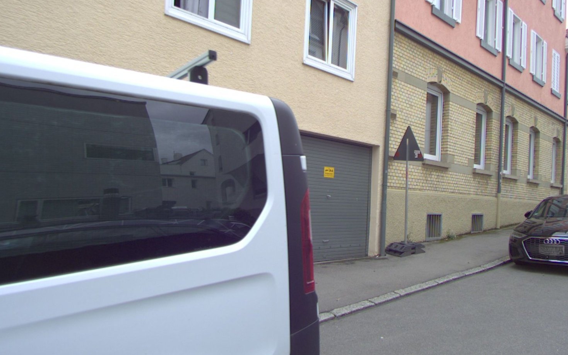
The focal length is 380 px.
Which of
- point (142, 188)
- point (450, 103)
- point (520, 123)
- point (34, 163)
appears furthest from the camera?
point (520, 123)

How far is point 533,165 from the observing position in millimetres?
15403

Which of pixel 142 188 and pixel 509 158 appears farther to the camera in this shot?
pixel 509 158

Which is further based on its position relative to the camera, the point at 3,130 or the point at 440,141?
the point at 440,141

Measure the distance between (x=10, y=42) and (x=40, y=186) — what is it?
0.45 m

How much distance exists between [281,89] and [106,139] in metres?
0.66

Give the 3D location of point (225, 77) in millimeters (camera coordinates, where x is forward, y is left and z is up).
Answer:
(1631, 246, 406)

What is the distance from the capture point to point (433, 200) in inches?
390

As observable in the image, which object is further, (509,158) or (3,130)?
(509,158)

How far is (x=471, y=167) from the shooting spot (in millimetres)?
11403

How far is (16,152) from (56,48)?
0.31 meters

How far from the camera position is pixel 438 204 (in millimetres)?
10033

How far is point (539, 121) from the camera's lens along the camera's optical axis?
1490 centimetres

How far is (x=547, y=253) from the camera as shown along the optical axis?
23.5 ft

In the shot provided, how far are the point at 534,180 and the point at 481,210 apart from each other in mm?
4830

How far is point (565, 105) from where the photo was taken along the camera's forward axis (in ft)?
55.6

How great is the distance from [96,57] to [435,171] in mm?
9984

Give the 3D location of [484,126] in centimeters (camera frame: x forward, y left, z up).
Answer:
(1246, -652, 160)

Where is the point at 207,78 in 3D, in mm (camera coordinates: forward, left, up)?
(1628, 323, 402)

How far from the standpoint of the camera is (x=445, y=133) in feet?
34.9

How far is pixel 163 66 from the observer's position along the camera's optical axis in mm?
1364

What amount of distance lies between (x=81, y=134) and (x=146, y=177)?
24 cm

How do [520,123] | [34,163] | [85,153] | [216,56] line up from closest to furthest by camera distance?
[34,163] → [85,153] → [216,56] → [520,123]
